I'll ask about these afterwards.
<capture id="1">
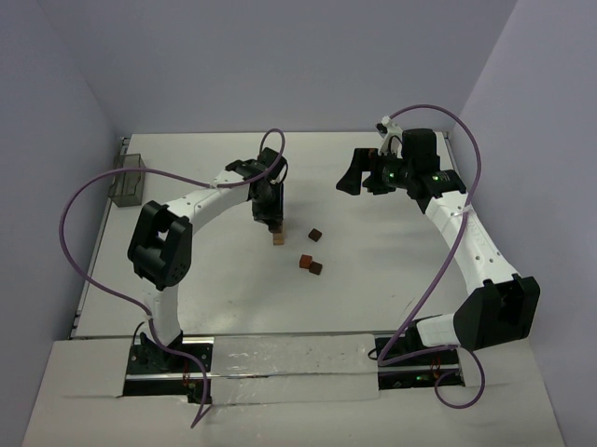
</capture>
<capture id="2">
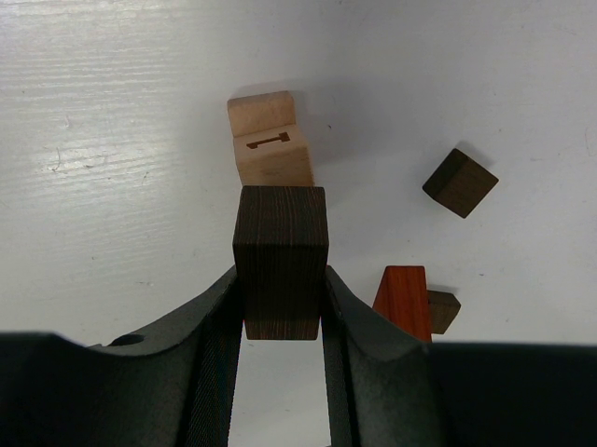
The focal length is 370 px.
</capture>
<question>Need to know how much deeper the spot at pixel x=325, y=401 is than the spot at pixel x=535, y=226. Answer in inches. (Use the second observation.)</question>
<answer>2.6</answer>
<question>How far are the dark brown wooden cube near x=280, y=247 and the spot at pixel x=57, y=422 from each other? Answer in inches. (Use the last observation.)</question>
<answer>3.2</answer>
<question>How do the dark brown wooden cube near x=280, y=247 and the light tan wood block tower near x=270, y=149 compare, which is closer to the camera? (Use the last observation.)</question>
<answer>dark brown wooden cube</answer>
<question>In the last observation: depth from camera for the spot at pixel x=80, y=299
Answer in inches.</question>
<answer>8.6</answer>
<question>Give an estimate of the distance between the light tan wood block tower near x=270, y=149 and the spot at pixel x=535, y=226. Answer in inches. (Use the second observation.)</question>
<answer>8.1</answer>
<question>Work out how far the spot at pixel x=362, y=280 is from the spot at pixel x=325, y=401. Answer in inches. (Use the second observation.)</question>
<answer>5.4</answer>
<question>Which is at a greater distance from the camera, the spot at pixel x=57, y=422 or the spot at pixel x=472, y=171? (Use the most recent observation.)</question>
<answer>spot at pixel x=472, y=171</answer>
